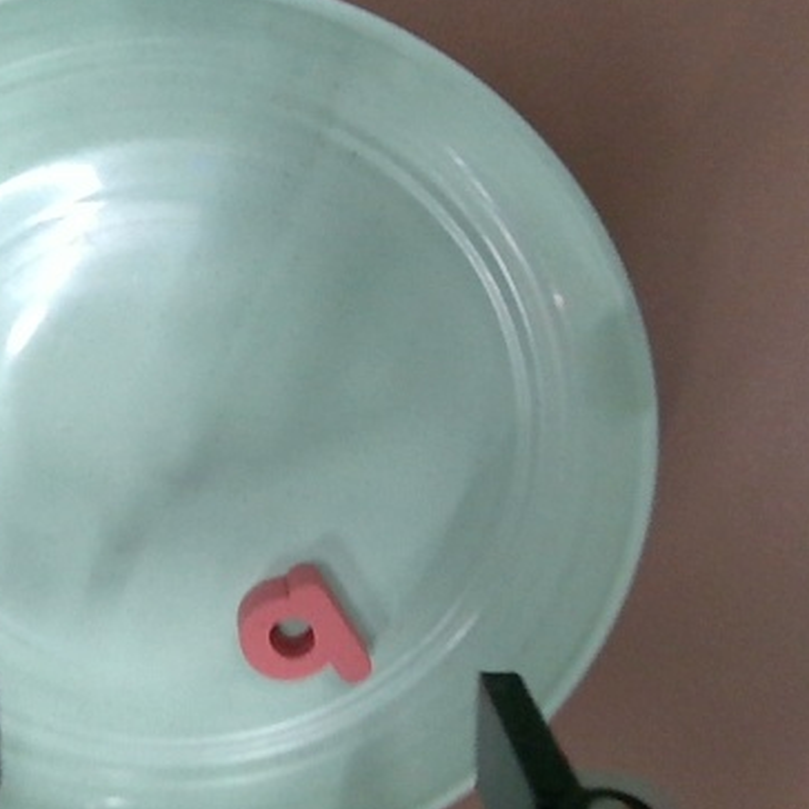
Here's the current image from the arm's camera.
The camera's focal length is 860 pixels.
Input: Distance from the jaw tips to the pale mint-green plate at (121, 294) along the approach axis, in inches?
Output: 0.8
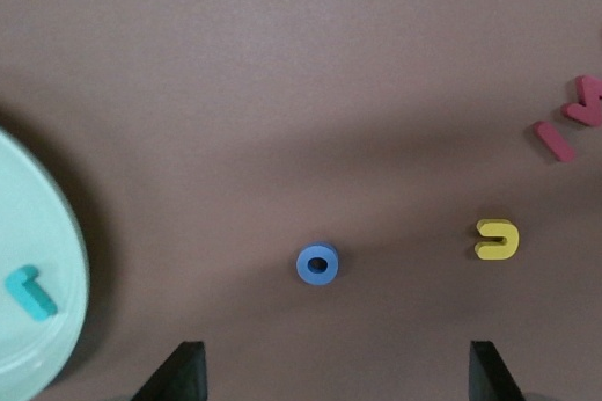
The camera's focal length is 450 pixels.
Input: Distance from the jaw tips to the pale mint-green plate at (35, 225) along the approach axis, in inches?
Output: 3.4
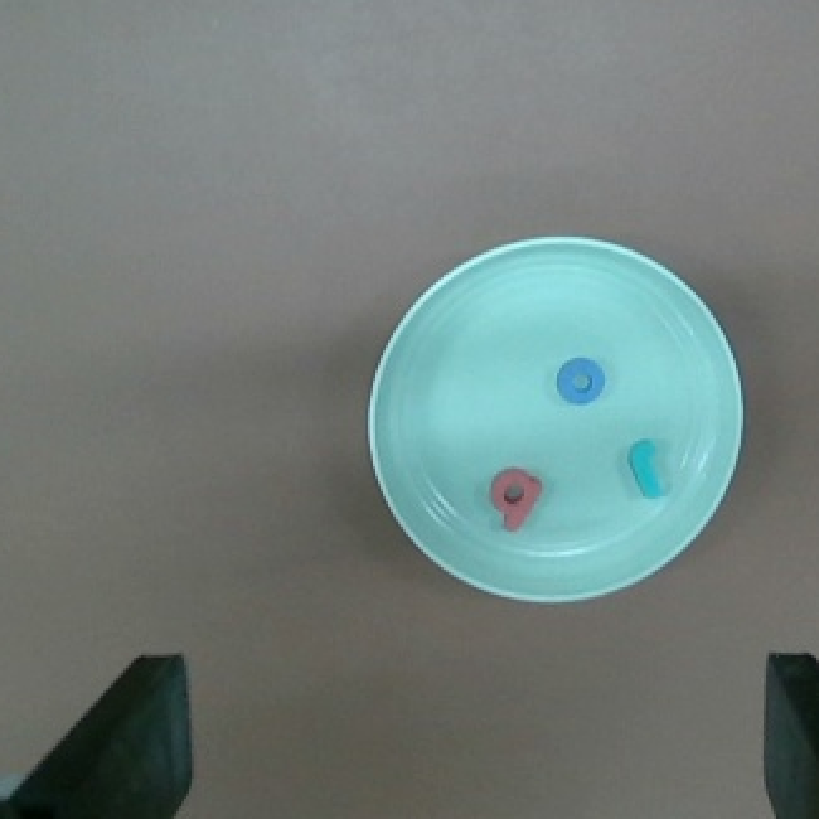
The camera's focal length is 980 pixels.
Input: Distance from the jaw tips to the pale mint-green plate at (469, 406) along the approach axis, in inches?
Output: 14.3
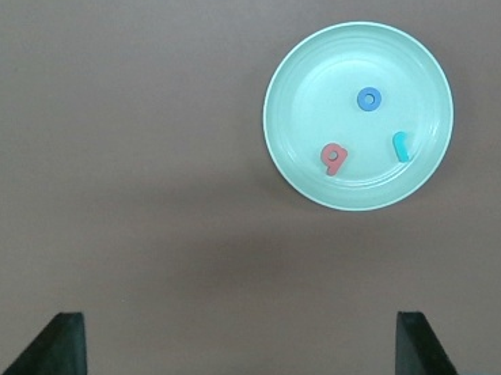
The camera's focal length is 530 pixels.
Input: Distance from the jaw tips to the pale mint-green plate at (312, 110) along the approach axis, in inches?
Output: 15.9
